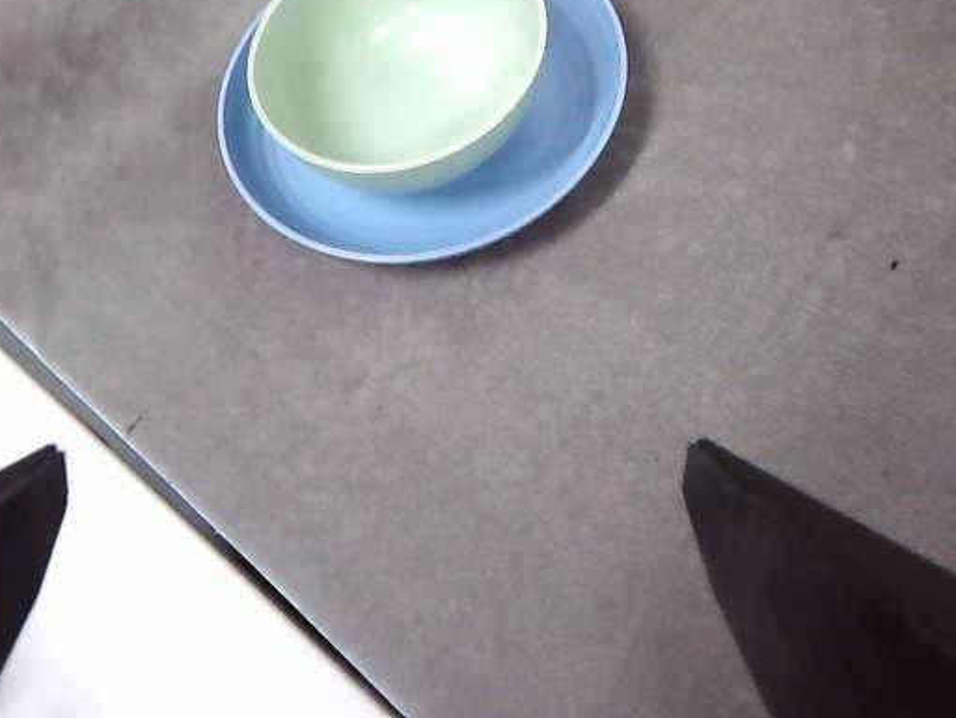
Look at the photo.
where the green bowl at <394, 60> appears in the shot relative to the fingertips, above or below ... above
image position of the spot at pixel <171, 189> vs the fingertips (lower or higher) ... higher
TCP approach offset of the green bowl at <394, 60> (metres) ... 0.33
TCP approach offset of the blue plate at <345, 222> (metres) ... 0.27
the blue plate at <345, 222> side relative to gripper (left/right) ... left
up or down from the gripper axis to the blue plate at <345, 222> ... down
